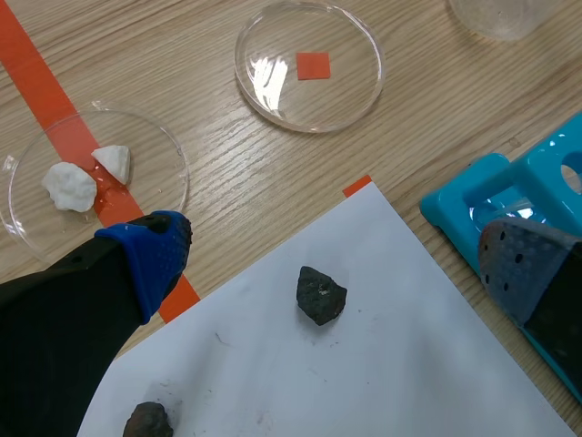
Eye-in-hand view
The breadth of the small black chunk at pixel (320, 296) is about 1.0 inches.
